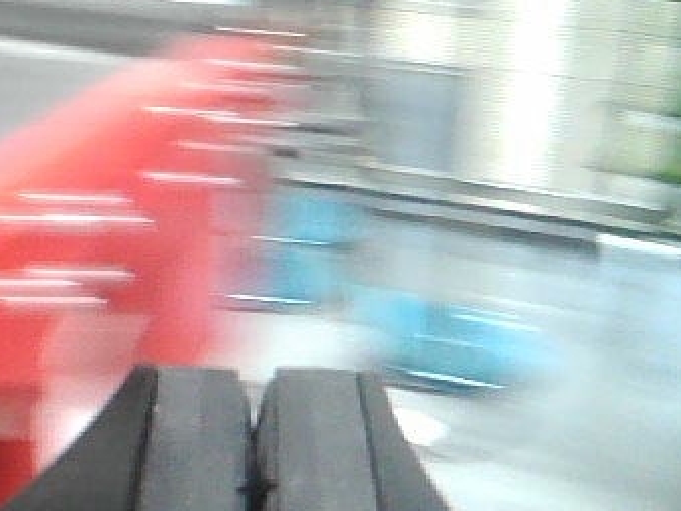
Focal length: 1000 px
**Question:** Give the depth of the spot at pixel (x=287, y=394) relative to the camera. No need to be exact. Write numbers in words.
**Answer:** Eleven centimetres

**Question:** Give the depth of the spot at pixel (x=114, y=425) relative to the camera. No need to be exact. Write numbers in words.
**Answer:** Ten centimetres

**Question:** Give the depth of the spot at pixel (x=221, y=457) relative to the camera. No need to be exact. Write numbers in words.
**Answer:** Ten centimetres

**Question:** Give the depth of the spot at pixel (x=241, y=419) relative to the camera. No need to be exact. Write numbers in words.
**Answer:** Ten centimetres

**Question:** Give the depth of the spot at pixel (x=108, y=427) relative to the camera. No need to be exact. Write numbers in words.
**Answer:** Ten centimetres

